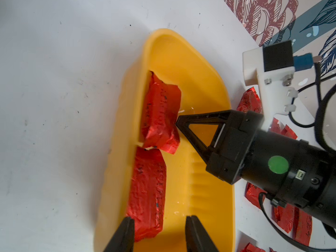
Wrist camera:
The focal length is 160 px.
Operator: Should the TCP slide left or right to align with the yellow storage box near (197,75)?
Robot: Right
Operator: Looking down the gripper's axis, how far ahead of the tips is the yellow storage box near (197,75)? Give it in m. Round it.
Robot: 0.17 m
